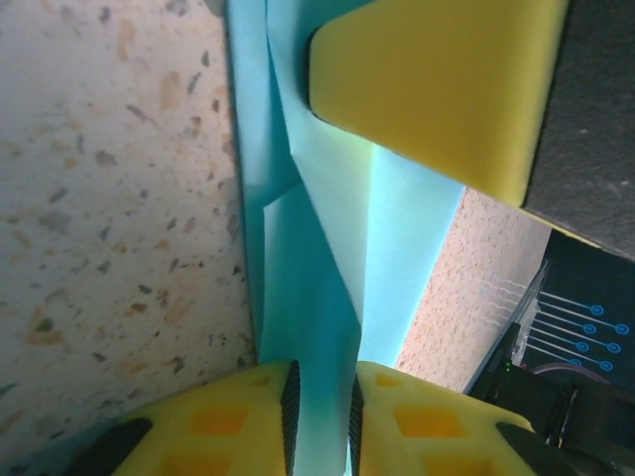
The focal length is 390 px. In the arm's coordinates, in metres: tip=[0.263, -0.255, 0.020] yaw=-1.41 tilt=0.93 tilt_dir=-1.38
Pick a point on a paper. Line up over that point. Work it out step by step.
Paper: pixel (347, 220)
Where the gripper would land: (322, 379)
Error right in the picture ≈ 0.013 m
Error up in the picture ≈ 0.036 m
Picture right, in the arm's axes = (cos(yaw), sin(yaw)) = (cos(-1.41), sin(-1.41)) = (0.160, -0.987)
Picture up, in the arm's axes = (-sin(yaw), cos(yaw)) = (0.987, 0.160)
Move = error right * picture right + error up * picture up = 0.013 * (0.160, -0.987) + 0.036 * (0.987, 0.160) = (0.038, -0.007) m
Target = tip + move = (0.263, -0.255) + (0.038, -0.007) = (0.301, -0.262) m
Length of the move = sqrt(0.038^2 + (-0.007)^2) = 0.039 m
Lined up to begin with (within 0.02 m)? 0.039 >= 0.02, so no
